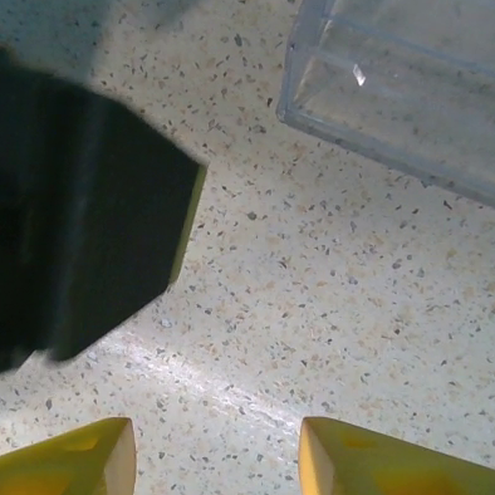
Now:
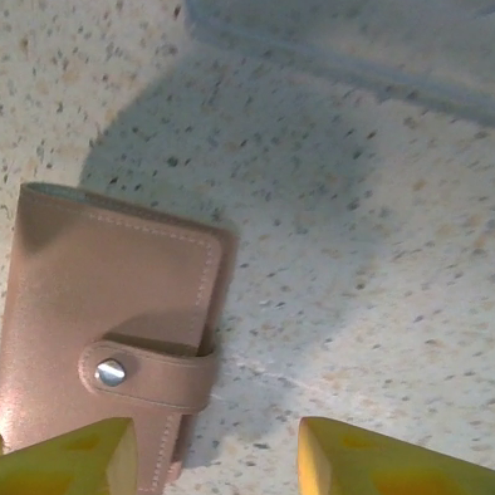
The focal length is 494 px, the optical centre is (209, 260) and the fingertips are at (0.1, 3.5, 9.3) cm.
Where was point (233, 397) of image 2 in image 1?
[279, 417]
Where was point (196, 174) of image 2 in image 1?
[270, 227]
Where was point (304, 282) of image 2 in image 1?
[351, 323]
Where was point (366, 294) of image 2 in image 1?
[401, 338]
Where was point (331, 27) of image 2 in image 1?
[390, 126]
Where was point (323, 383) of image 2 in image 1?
[359, 411]
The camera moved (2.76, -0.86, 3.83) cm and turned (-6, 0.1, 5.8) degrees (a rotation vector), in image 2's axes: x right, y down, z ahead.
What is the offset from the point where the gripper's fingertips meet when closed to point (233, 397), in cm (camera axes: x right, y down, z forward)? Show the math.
Match in image 1: (279, 417)
Lens distortion: small
Corrected for the turn = (279, 417) rotated by (6, -0.1, -5.8) degrees = (289, 354)
Shift in x = 289 - 233 = 56 px
Pixels from centre = 289 - 209 = 80 px
Depth = (focal length * move right - pixels from centre * move ahead) / shift = (494 * 2.76 - 80 * 3.83) / 56 = (1363.44 - 306.4) / 56 = 1057.04 / 56 = 18.9 cm
Right of the camera = (x - centre x) * depth / focal length = (233 - 209) * 18.9 / 494 = 0.9 cm
Down from the camera = (y - centre y) * depth / focal length = (397 - 260) * 18.9 / 494 = 5.2 cm
From the fingertips = (right, down, depth) - fingertips = (0.9, 5.2, 18.9) - (0.1, 3.5, 9.3) = (0.8, 1.7, 9.6) cm
Would closing now pinch that exact spot? no
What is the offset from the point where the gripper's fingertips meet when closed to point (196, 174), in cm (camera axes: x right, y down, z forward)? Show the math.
Match in image 1: (270, 227)
Lens distortion: small
Corrected for the turn = (270, 227) rotated by (6, -0.1, -5.8) degrees = (264, 169)
Shift in x = 264 - 196 = 68 px
Pixels from centre = 264 - 209 = 55 px
Depth = (focal length * move right - pixels from centre * move ahead) / shift = (494 * 2.76 - 55 * 3.83) / 68 = (1363.44 - 210.65) / 68 = 1152.79 / 68 = 17.0 cm
Right of the camera = (x - centre x) * depth / focal length = (196 - 209) * 17.0 / 494 = -0.4 cm
Down from the camera = (y - centre y) * depth / focal length = (174 - 260) * 17.0 / 494 = -3.0 cm
From the fingertips = (right, down, depth) - fingertips = (-0.4, -3.0, 17.0) - (0.1, 3.5, 9.3) = (-0.5, -6.5, 7.7) cm
Would closing now pinch that exact spot? no
